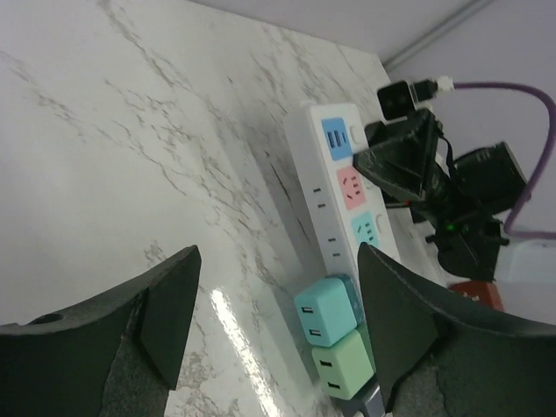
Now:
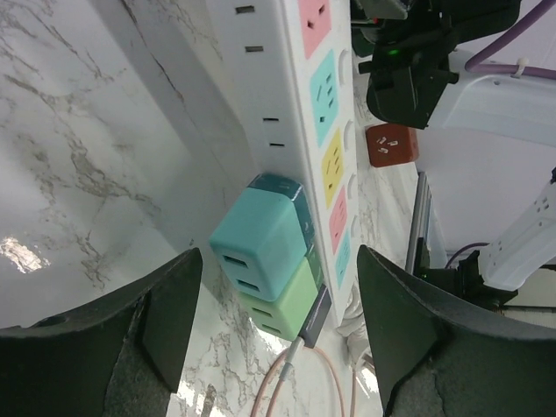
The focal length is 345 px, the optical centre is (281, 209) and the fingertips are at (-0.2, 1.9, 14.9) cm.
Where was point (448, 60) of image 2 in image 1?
[500, 231]
